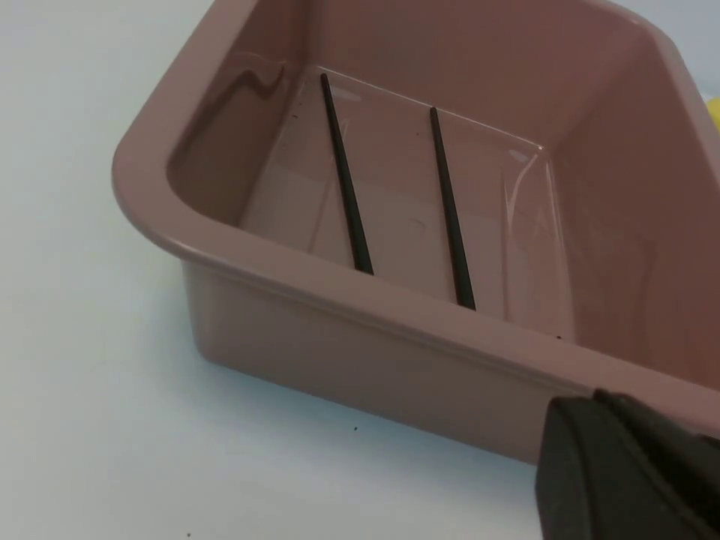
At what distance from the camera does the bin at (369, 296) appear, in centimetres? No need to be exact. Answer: 17 cm.
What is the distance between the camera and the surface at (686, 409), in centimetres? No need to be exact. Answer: Roughly 18 cm.
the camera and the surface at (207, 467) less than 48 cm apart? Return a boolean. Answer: true
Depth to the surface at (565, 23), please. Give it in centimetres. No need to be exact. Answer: Estimated at 38 cm.
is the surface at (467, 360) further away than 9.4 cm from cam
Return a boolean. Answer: true
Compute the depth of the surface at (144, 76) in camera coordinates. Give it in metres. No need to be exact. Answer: About 0.36 m from the camera.
